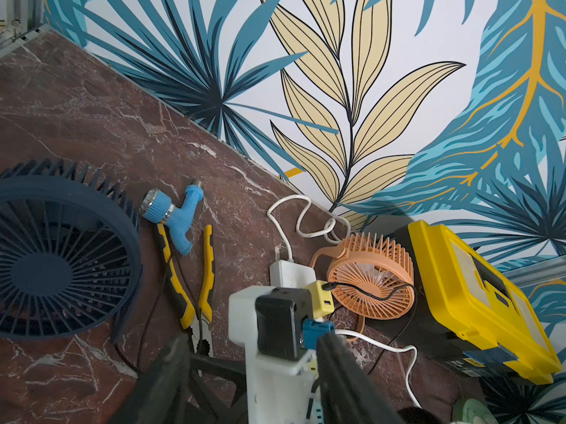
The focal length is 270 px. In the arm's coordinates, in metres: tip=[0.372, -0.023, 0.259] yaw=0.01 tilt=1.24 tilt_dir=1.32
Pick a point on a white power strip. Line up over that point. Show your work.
White power strip: at (286, 274)
Going straight down, the gripper lands at: (92, 393)
Error right in the image: about 0.217 m
Error up in the image: about 0.148 m
Image right, in the arm's axes = (cos(yaw), sin(yaw)) = (cos(0.01), sin(0.01)) = (1.000, 0.010)
Image up, in the arm's axes = (-sin(yaw), cos(yaw)) = (-0.010, 1.000)
Move = error right * image right + error up * image up = 0.217 * (1.000, 0.010) + 0.148 * (-0.010, 1.000) = (0.216, 0.150) m
Goal = tip + move = (0.372, -0.023) + (0.216, 0.150) = (0.588, 0.127) m
Length of the move = sqrt(0.216^2 + 0.150^2) = 0.263 m
Lined up before the move (within 0.02 m)? 0.263 >= 0.02, so no
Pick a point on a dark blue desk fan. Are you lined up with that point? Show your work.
Dark blue desk fan: at (36, 260)
Going straight down, the gripper lands at: (92, 393)
Error right in the image: about -0.080 m
Error up in the image: about 0.064 m
Image right, in the arm's axes = (cos(yaw), sin(yaw)) = (cos(0.01), sin(0.01)) = (1.000, 0.010)
Image up, in the arm's axes = (-sin(yaw), cos(yaw)) = (-0.010, 1.000)
Move = error right * image right + error up * image up = -0.080 * (1.000, 0.010) + 0.064 * (-0.010, 1.000) = (-0.081, 0.063) m
Goal = tip + move = (0.372, -0.023) + (-0.081, 0.063) = (0.291, 0.040) m
Length of the move = sqrt((-0.081)^2 + 0.063^2) = 0.103 m
Lined up (within 0.02 m)? 0.103 >= 0.02, so no
